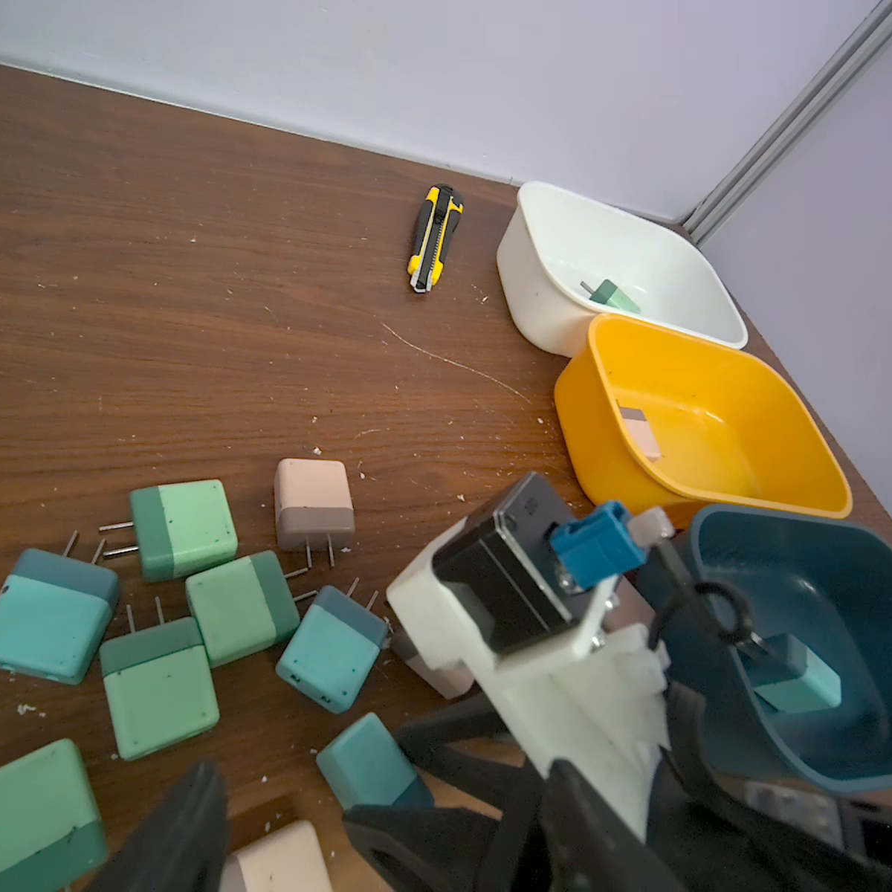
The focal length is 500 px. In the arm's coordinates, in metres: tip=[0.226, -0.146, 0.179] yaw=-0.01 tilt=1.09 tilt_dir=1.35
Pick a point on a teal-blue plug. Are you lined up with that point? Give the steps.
Teal-blue plug: at (368, 760)
Spot straight below the gripper: (244, 810)
Error right in the picture: about 0.044 m
Error up in the picture: about 0.015 m
Picture right, in the arm's axes = (cos(yaw), sin(yaw)) = (cos(-0.01), sin(-0.01)) = (1.000, -0.010)
Picture up, in the arm's axes = (-sin(yaw), cos(yaw)) = (0.010, 1.000)
Move = error right * picture right + error up * picture up = 0.044 * (1.000, -0.010) + 0.015 * (0.010, 1.000) = (0.044, 0.015) m
New position = tip + move = (0.226, -0.146) + (0.044, 0.015) = (0.270, -0.131) m
Distance to move = sqrt(0.044^2 + 0.015^2) = 0.046 m
Lined up (within 0.02 m)? 0.046 >= 0.02, so no
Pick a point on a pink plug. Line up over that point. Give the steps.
Pink plug: at (281, 858)
Spot straight below the gripper: (244, 810)
Error right in the picture: about 0.012 m
Error up in the picture: about -0.016 m
Picture right, in the arm's axes = (cos(yaw), sin(yaw)) = (cos(-0.01), sin(-0.01)) = (1.000, -0.010)
Picture up, in the arm's axes = (-sin(yaw), cos(yaw)) = (0.010, 1.000)
Move = error right * picture right + error up * picture up = 0.012 * (1.000, -0.010) + (-0.016) * (0.010, 1.000) = (0.012, -0.016) m
New position = tip + move = (0.226, -0.146) + (0.012, -0.016) = (0.238, -0.162) m
Distance to move = sqrt(0.012^2 + (-0.016)^2) = 0.02000 m
Lined up before moving (within 0.02 m)? 0.02000 >= 0.02, so no
